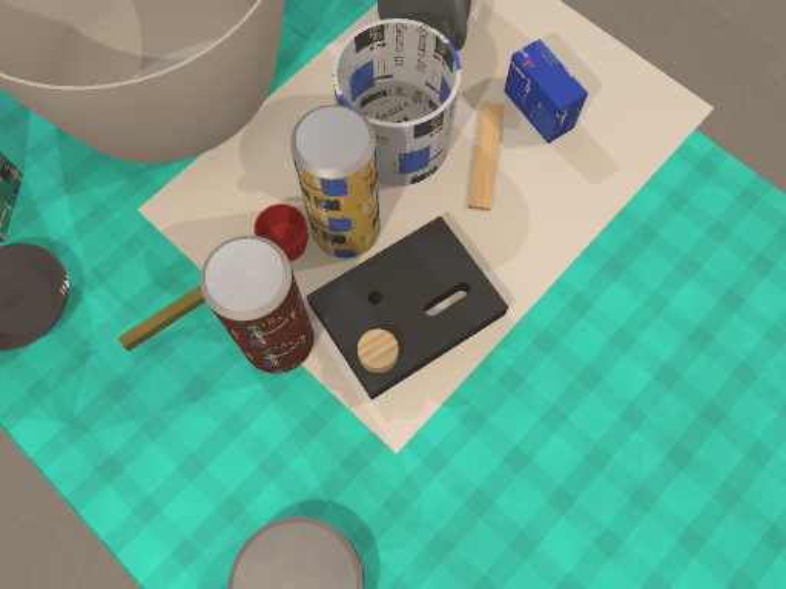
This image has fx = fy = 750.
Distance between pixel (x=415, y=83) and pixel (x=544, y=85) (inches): 4.1 inches
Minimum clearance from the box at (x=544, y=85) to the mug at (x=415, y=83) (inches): 2.2 inches
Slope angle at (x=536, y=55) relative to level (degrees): 0°
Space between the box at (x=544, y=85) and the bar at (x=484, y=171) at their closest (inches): 0.4 inches
